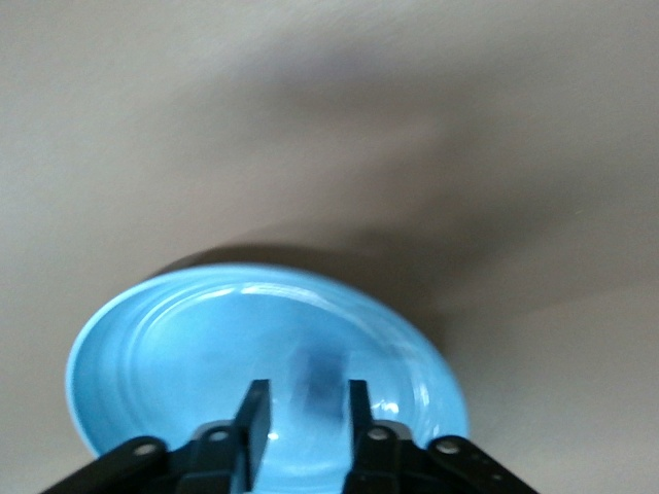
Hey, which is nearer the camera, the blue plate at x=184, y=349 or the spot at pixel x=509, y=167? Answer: spot at pixel x=509, y=167
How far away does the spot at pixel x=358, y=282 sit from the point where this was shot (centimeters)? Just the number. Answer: 18
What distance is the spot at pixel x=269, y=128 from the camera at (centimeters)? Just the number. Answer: 15
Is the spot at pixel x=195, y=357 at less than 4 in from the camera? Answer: no
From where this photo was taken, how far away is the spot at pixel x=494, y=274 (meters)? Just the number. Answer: 0.18
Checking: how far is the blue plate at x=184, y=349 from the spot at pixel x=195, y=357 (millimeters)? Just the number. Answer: 7
